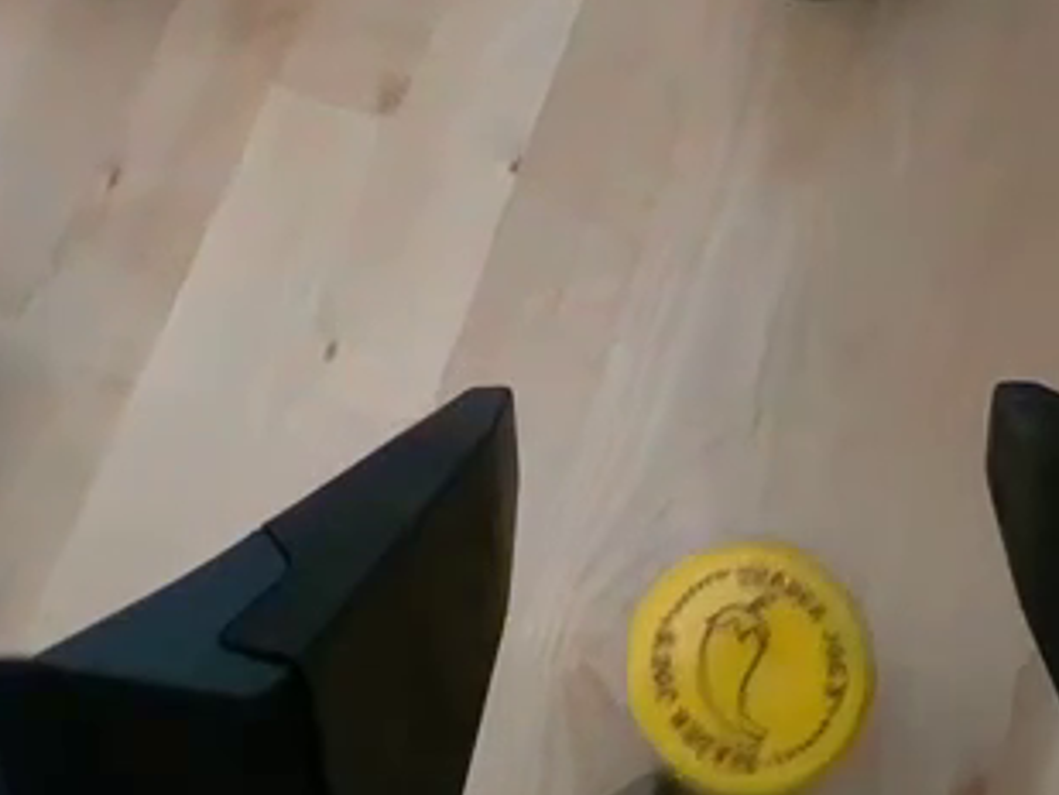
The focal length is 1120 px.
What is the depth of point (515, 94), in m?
0.38
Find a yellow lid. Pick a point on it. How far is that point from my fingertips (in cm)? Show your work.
Where the fingertips would meet: pixel (738, 445), depth ≈ 11.0 cm
Yellow lid: pixel (752, 639), depth ≈ 21.7 cm
Forward = object depth - fingertip depth = 21.7 - 11.0 = 10.7 cm
Right of the fingertips ≈ 1.3 cm
Down from the fingertips ≈ 5.7 cm
Distance = √(forward² + right² + down²) = √(10.7² + 1.3² + 5.7²) = 12.2 cm
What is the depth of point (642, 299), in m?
0.35
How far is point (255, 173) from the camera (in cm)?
37.5
